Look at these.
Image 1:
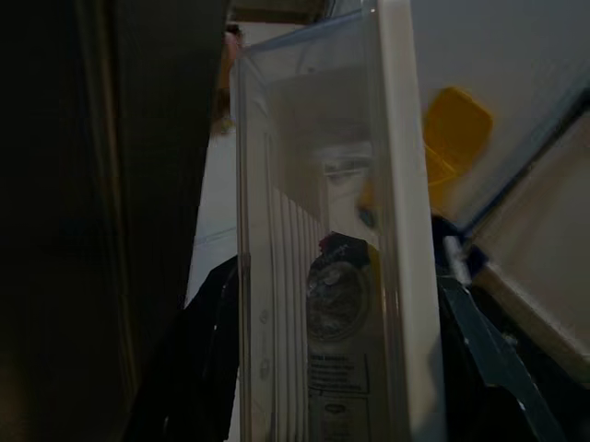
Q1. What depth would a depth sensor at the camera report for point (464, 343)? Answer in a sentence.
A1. The scene depth at point (464, 343) is 68 mm.

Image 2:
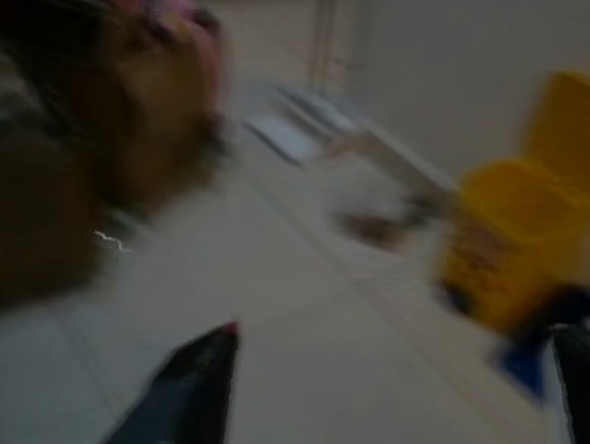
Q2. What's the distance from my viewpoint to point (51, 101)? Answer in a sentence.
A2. The z-distance from the camera to point (51, 101) is 1050 mm.

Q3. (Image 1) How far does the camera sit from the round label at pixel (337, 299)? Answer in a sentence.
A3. Measured from the camera, the round label at pixel (337, 299) is 106 mm away.

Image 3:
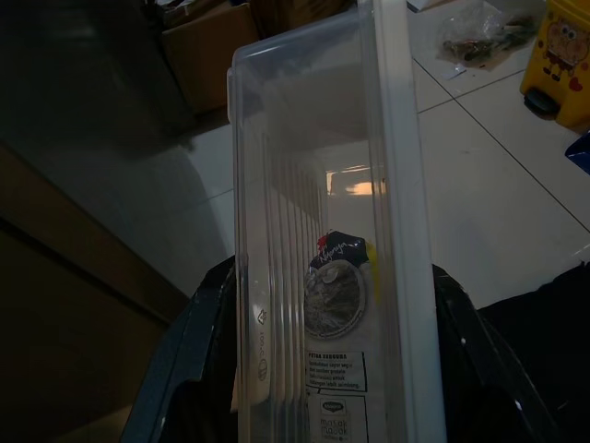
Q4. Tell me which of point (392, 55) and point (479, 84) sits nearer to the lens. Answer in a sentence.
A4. Between point (392, 55) and point (479, 84), the one closer to the camera is point (392, 55).

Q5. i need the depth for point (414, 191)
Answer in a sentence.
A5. Point (414, 191) appears at a camera distance of 72 mm.

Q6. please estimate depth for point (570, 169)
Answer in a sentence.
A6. The distance from the camera to point (570, 169) is 848 mm.

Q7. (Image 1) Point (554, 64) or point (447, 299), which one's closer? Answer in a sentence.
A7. Measured from the camera, the closer of point (447, 299) and point (554, 64) is point (447, 299).

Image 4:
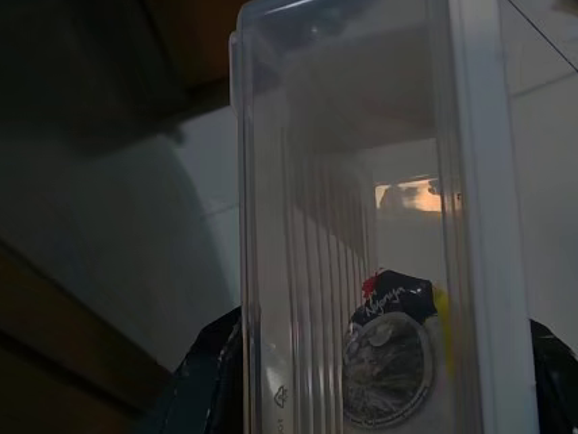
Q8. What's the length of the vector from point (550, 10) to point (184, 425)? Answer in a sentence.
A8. Point (550, 10) and point (184, 425) are 1199 mm apart.

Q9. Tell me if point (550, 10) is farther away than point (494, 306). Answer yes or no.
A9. Yes

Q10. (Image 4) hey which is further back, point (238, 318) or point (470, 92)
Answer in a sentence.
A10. Depth comparison of point (238, 318) and point (470, 92): the farther is point (238, 318).

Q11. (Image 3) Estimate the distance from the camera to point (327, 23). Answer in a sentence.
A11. The range from the camera to point (327, 23) is 114 mm.

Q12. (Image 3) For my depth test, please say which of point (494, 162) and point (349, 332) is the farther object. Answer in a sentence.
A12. Given point (494, 162) and point (349, 332), the farther one from the lens is point (494, 162).

